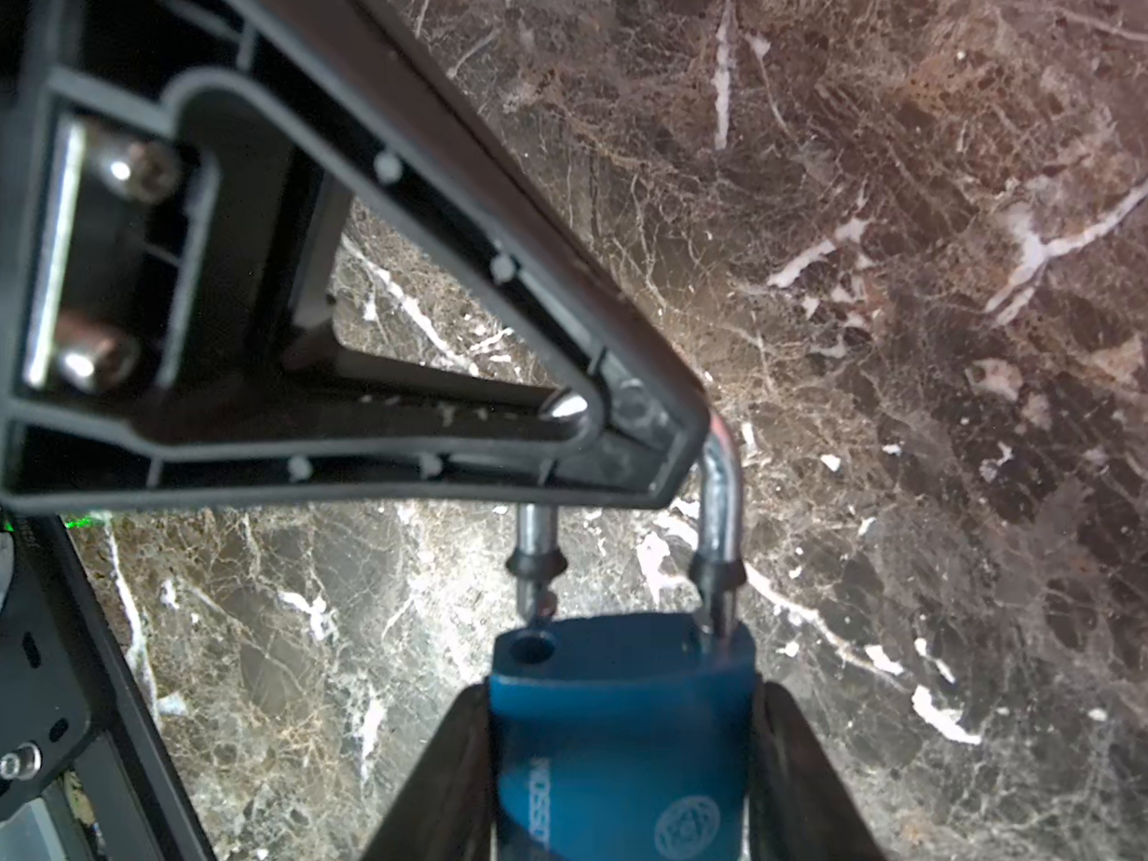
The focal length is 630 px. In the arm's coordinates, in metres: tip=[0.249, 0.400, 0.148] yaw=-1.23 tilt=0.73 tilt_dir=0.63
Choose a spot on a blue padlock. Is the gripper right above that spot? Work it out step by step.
Blue padlock: at (618, 748)
Where the gripper would land: (607, 719)
Gap right in the picture ≈ 0.004 m
Gap up in the picture ≈ 0.001 m
Picture right, in the arm's axes = (cos(yaw), sin(yaw)) = (cos(-1.23), sin(-1.23)) = (0.334, -0.942)
Picture up, in the arm's axes = (-sin(yaw), cos(yaw)) = (0.942, 0.334)
Move = gap right × picture right + gap up × picture up = 0.004 × (0.334, -0.942) + 0.001 × (0.942, 0.334) = (0.002, -0.003) m
Target = tip + move = (0.249, 0.400) + (0.002, -0.003) = (0.251, 0.397) m
Length of the move = √(0.002² + (-0.003)²) = 0.004 m
Lined up (within 0.02 m)? 0.004 < 0.02, so yes
